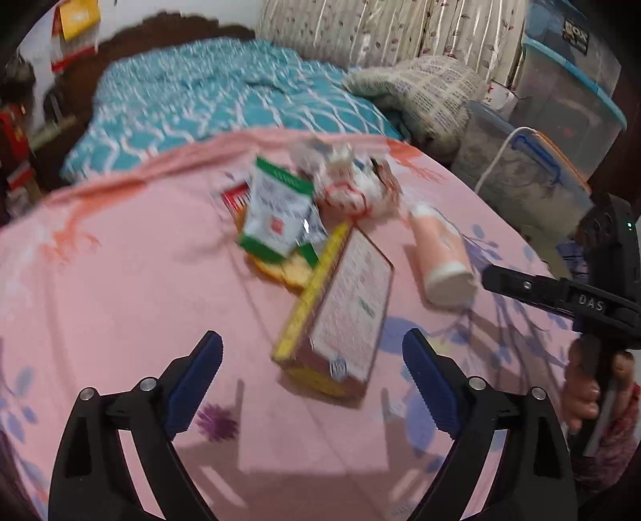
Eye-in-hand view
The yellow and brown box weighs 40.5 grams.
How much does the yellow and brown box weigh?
40.5 grams
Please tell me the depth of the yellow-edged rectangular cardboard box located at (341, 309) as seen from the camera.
around 14.8 centimetres
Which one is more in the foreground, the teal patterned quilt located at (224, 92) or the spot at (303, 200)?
the spot at (303, 200)
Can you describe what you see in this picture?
Small packets, a box and a pink and white container sit on a pink floral cloth in front of a black gripper, with a teal patterned cover, a pillow and clear storage bins behind and a hand holding a second black device at the right.
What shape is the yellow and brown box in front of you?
It is a long rectangular box.
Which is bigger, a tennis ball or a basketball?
A basketball
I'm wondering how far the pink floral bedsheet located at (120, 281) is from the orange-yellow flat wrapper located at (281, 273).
around 15.2 centimetres
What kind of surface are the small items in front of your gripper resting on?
A pink floral cloth
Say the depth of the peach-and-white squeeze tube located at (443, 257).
around 19.6 centimetres
